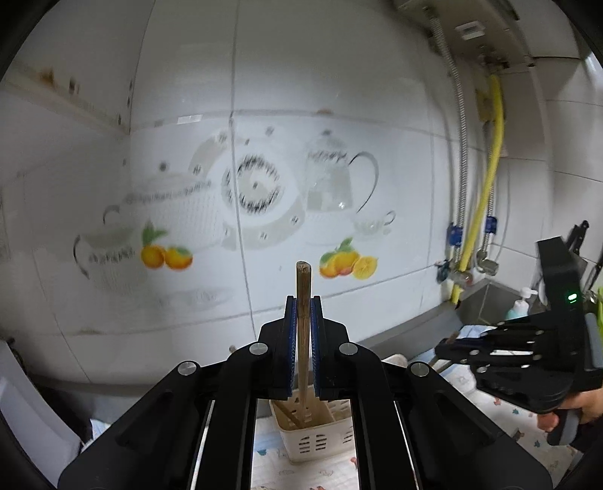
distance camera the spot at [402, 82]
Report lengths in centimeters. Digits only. 29
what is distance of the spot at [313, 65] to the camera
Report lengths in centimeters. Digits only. 24
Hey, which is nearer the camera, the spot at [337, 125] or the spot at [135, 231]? spot at [135, 231]
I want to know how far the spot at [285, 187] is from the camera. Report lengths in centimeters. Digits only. 27
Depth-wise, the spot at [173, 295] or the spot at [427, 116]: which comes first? spot at [173, 295]
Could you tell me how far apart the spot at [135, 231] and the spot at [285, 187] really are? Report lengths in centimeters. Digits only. 19
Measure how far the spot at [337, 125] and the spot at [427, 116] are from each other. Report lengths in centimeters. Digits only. 19
